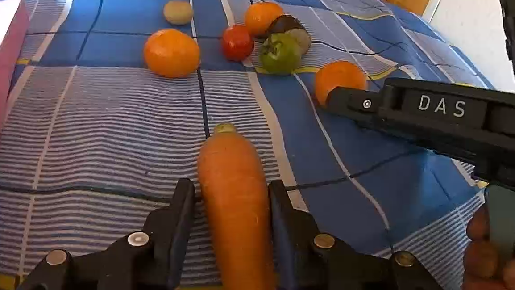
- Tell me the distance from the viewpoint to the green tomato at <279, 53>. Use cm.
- 20.2cm
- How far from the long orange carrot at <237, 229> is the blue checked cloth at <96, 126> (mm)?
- 97mm
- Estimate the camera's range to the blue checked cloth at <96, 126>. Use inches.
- 5.6in
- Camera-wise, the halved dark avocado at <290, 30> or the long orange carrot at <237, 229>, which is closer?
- the long orange carrot
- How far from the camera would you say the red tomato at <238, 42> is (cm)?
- 20.9cm
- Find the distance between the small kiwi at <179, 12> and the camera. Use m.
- 0.241m
